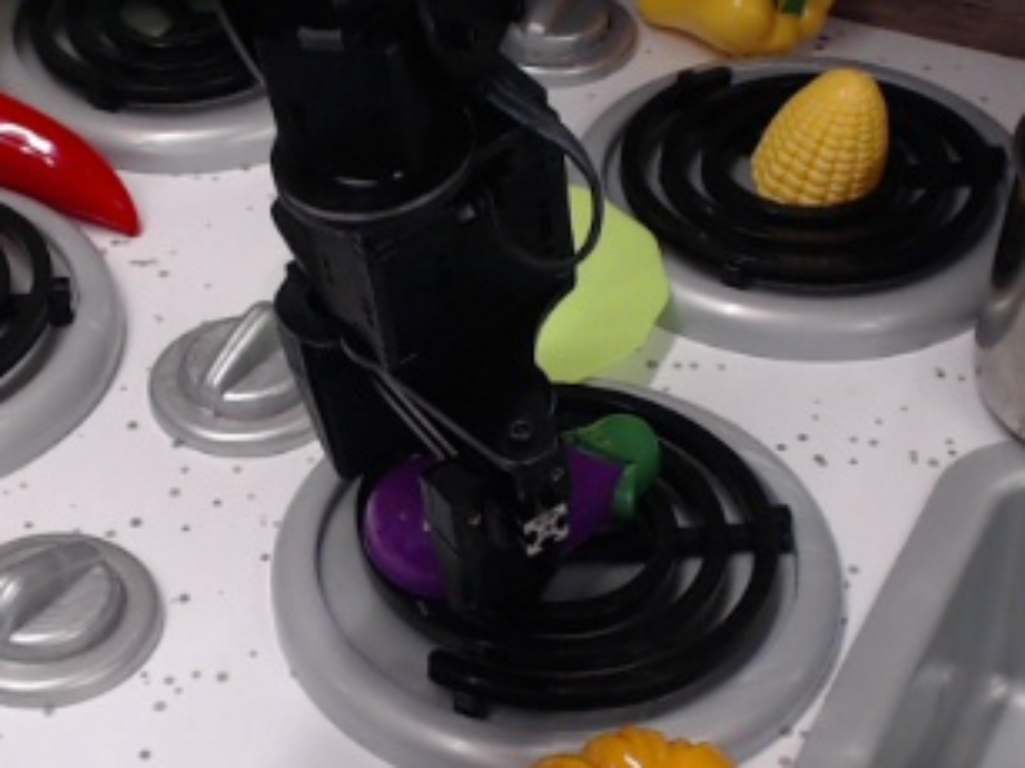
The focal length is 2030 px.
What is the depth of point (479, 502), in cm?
41.4
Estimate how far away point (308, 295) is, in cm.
45.4
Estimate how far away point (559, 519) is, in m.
0.415
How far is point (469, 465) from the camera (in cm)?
41.3
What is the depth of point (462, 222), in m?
0.399
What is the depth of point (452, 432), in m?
0.425
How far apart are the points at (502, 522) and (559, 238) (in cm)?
5.9
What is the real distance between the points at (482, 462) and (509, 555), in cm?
4.1
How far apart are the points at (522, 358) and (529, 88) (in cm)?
5.3
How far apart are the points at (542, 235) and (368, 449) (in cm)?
9.2
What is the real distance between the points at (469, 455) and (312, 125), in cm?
7.6
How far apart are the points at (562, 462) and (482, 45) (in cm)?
8.8
